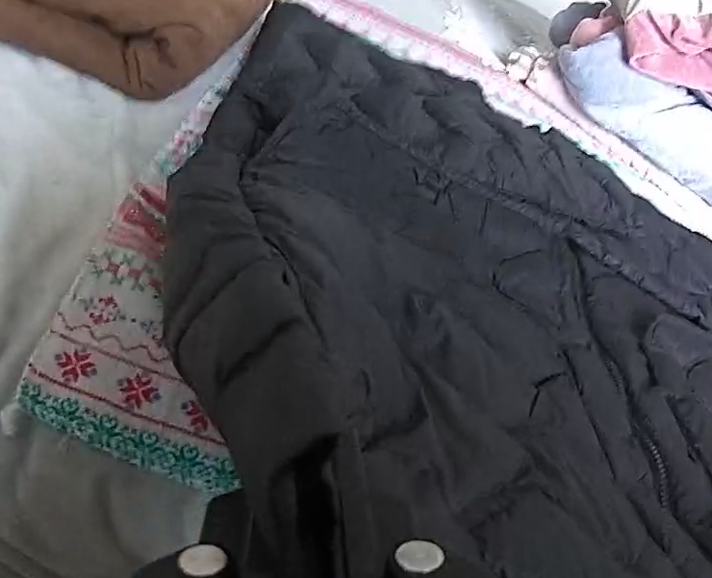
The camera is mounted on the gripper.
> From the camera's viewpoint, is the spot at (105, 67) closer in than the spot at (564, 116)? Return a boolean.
True
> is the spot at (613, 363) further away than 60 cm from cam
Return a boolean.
False
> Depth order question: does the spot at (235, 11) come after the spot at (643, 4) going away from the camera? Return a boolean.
False
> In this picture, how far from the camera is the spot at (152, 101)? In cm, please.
37.9 cm
